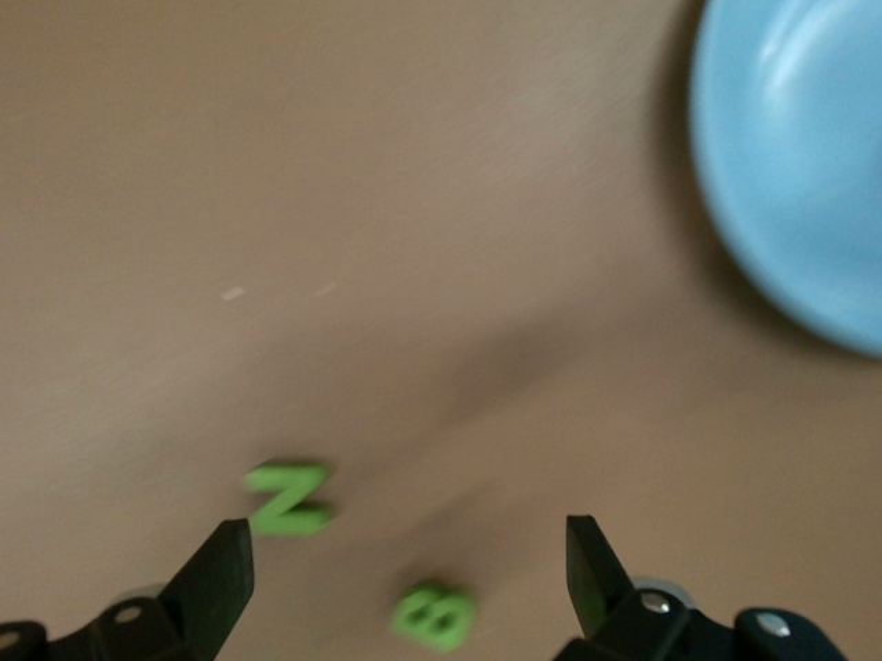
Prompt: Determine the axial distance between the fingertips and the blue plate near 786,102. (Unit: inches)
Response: 2.3

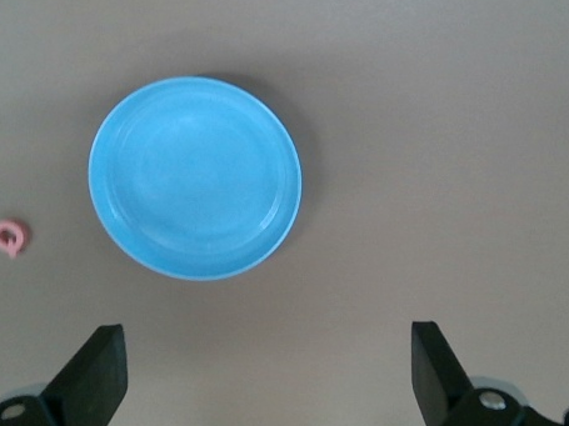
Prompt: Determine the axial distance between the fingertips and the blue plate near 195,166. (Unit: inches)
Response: 12.1

